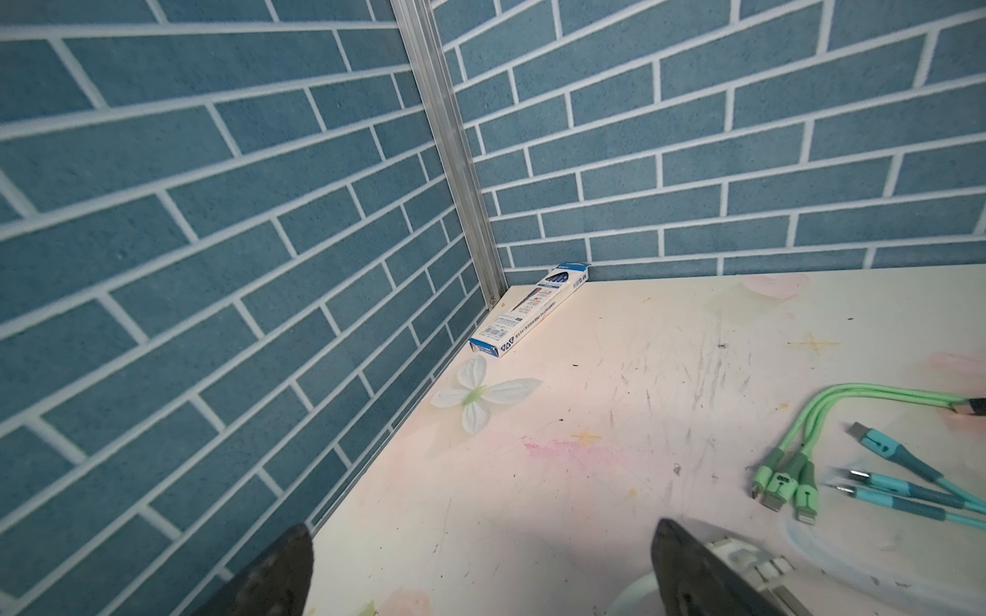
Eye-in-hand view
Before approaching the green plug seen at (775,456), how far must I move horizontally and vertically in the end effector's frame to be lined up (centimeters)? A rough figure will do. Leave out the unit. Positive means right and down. 19, 7
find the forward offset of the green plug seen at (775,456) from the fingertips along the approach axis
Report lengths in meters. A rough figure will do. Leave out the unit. 0.10
